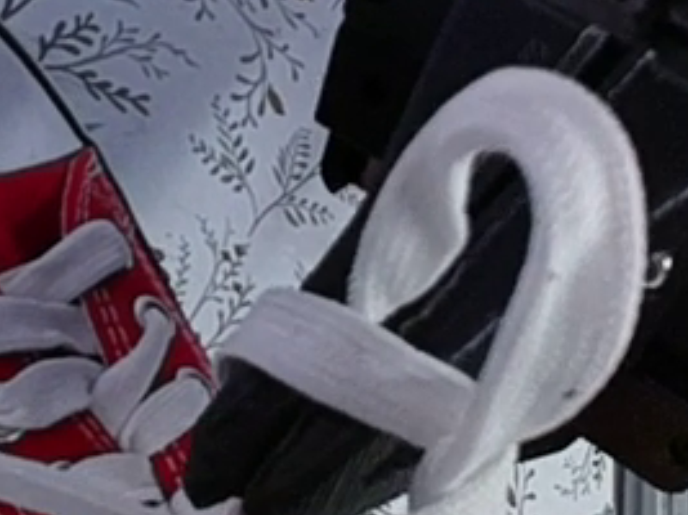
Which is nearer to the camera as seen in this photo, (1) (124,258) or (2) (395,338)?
(2) (395,338)

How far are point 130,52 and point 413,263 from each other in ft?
0.639

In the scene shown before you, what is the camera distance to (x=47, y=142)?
0.533ft

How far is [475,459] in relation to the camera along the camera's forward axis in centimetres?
7.4

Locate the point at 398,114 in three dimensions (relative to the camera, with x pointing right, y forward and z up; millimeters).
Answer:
(10, 153, 25)

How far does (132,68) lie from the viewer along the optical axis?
256 mm

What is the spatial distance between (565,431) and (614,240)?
8.2cm

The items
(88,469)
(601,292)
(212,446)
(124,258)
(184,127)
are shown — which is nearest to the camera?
(601,292)

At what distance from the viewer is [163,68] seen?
0.875 ft

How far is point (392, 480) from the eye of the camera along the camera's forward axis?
98 mm

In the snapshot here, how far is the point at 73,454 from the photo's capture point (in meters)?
0.132

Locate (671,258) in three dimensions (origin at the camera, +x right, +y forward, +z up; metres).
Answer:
(0.043, 0.111, -0.001)

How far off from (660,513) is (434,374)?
386 mm

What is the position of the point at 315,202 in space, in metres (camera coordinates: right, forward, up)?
(-0.010, 0.301, 0.019)

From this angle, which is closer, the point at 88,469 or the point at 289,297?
the point at 289,297

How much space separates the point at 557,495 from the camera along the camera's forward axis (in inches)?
13.59

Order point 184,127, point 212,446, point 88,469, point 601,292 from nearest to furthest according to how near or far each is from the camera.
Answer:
point 601,292
point 212,446
point 88,469
point 184,127

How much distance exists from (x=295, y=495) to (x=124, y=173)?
16.7 cm

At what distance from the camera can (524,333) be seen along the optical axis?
0.068m

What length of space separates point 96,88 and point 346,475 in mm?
182

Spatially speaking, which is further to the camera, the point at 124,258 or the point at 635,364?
the point at 124,258

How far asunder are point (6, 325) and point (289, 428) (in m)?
0.065

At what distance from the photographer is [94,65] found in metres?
0.243
